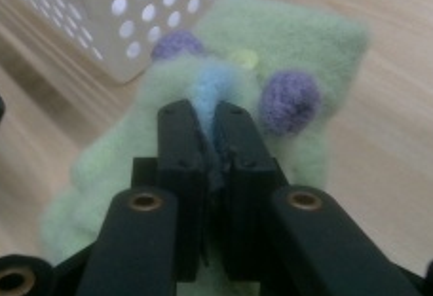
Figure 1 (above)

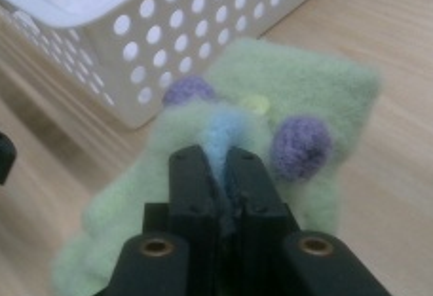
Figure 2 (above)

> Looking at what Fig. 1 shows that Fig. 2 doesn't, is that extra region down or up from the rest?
Down
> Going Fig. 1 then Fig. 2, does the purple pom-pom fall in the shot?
Yes
